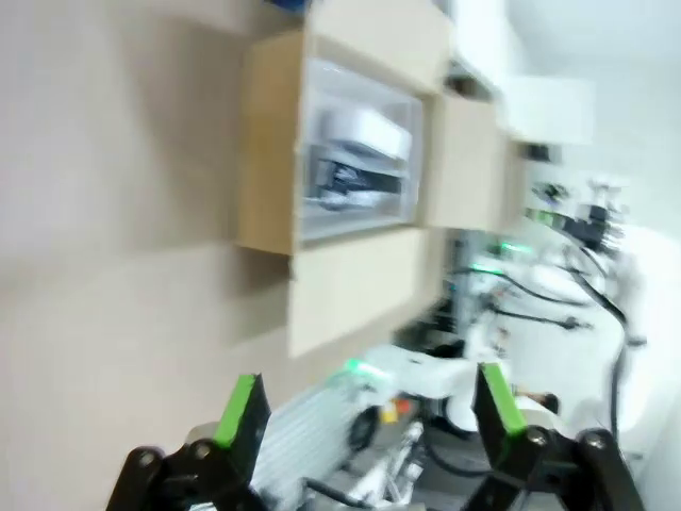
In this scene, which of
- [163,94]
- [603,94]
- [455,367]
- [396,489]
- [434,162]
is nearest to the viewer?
[163,94]

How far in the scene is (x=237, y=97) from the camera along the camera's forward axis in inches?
16.74

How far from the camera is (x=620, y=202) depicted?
8.010ft

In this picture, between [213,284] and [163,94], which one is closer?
[163,94]

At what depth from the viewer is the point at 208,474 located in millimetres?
89

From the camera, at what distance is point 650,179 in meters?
2.24

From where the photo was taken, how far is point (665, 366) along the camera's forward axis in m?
2.34

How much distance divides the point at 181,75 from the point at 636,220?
321.1cm

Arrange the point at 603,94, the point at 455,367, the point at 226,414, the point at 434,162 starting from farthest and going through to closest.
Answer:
the point at 603,94 → the point at 455,367 → the point at 434,162 → the point at 226,414

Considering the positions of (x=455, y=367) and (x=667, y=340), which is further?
(x=667, y=340)

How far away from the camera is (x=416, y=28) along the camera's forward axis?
50.3cm

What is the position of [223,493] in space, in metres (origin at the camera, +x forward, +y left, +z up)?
(0.084, 0.030, -0.059)

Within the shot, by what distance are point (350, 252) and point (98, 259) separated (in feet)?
1.01

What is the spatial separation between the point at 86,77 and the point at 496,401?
1.293 feet

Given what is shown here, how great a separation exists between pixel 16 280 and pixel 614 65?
342.6 centimetres

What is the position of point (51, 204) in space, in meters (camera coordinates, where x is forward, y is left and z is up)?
(0.276, 0.259, 0.050)

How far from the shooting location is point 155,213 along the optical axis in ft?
1.22

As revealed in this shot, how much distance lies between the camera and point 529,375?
307.9 centimetres

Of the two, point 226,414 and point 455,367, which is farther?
point 455,367

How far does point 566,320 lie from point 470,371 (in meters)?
2.31

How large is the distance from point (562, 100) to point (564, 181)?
45.05 inches

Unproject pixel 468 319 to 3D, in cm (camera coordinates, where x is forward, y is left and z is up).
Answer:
(201.7, -69.9, -32.0)

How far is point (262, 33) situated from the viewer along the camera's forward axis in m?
0.43
